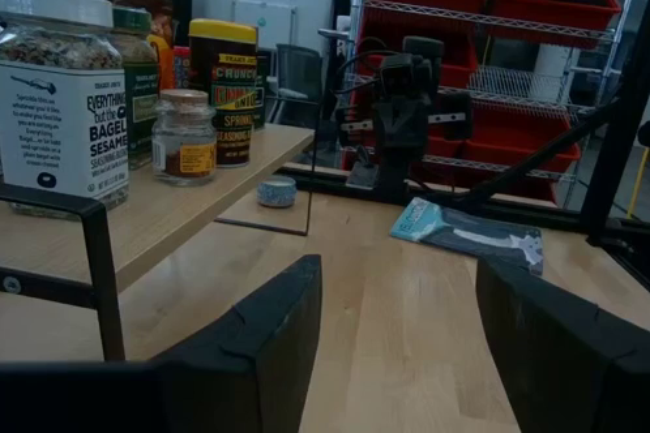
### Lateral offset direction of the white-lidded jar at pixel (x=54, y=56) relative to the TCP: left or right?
left

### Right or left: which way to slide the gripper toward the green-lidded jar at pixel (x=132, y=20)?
left

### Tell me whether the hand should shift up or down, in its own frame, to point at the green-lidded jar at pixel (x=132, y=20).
up

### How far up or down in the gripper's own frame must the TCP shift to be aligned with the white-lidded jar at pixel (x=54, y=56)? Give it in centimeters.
5.3 cm up

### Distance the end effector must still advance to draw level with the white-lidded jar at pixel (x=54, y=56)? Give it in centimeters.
about 10.0 cm

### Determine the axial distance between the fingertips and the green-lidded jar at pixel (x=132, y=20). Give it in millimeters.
about 206 mm

